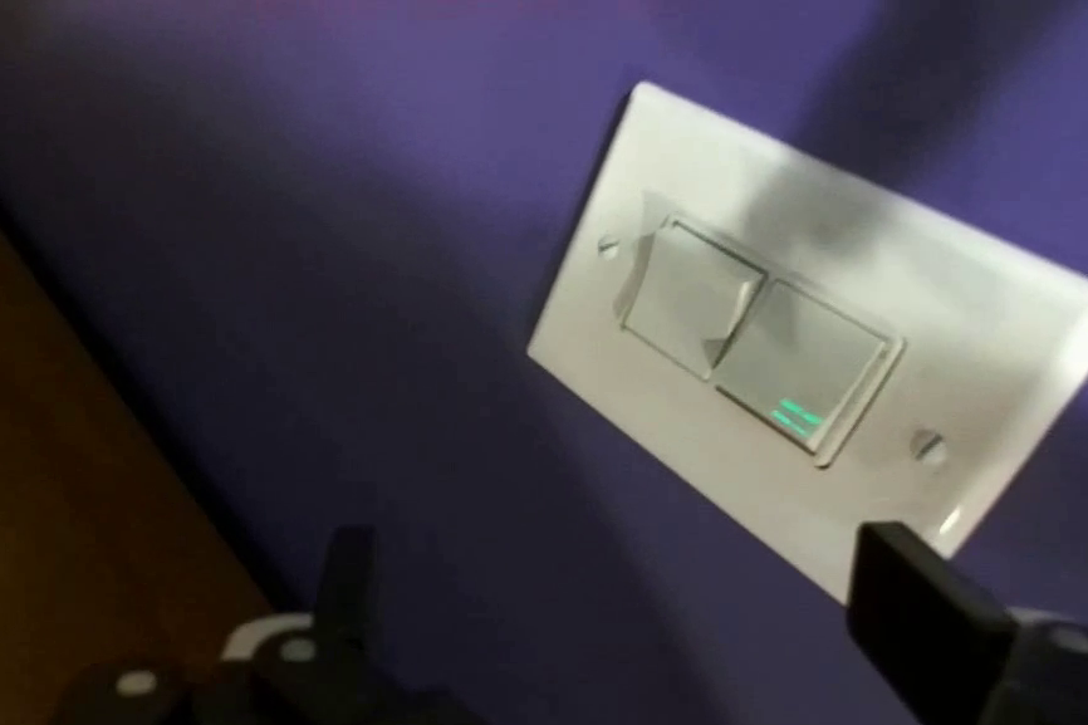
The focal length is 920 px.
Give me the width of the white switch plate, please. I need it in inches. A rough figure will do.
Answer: approx. 3 inches
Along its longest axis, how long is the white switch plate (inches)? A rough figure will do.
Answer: approx. 5 inches
